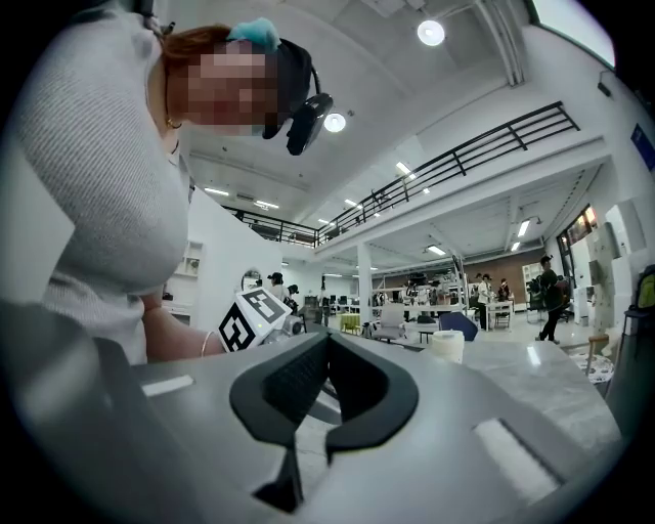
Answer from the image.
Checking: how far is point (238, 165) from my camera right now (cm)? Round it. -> Its depth is about 512 centimeters.
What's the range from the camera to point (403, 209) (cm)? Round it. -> Depth: 290 centimeters.
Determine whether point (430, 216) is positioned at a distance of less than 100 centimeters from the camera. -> No
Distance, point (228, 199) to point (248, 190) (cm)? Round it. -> Approximately 142 centimeters.
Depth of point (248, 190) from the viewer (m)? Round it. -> I'd estimate 6.63 meters.
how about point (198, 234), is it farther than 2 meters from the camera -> Yes
